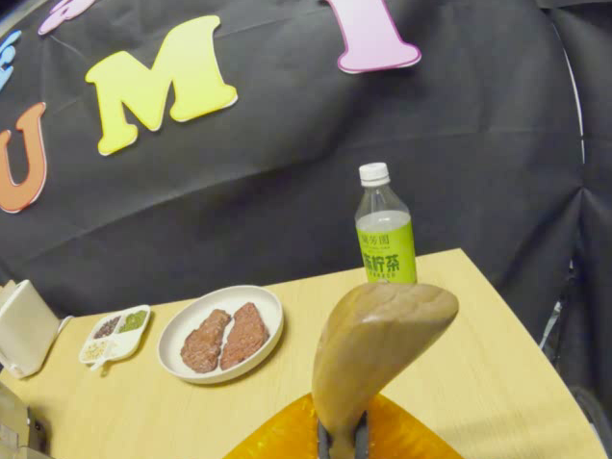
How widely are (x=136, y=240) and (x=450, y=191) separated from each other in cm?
71.5

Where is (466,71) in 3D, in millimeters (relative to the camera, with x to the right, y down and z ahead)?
(313, -390, 501)

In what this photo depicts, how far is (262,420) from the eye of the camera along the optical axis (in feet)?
0.86

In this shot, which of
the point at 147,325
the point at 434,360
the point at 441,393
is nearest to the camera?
the point at 441,393

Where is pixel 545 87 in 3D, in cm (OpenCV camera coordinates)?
(50.7, -39.4, 46.1)

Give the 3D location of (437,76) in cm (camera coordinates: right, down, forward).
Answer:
(25.0, -36.6, 51.6)

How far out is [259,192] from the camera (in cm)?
62.7

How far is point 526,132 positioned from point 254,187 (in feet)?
1.97

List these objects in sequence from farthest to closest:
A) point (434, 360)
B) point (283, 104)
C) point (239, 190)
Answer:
point (239, 190) → point (283, 104) → point (434, 360)

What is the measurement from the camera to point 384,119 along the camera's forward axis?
0.56 m

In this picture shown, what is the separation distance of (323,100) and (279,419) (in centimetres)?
59.1

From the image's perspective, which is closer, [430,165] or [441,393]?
[441,393]

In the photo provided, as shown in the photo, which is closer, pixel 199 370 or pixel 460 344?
pixel 460 344

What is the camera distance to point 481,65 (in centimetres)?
48.9

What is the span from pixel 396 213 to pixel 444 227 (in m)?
0.37

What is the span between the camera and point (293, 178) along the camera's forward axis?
614mm

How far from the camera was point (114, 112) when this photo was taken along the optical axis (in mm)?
569

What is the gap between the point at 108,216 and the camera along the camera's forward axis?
63.8 cm

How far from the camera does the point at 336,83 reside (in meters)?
0.54

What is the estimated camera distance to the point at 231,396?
0.30 metres

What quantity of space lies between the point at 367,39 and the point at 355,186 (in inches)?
14.10

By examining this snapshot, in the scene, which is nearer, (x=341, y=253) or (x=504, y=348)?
(x=504, y=348)

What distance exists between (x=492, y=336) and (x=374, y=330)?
296 millimetres
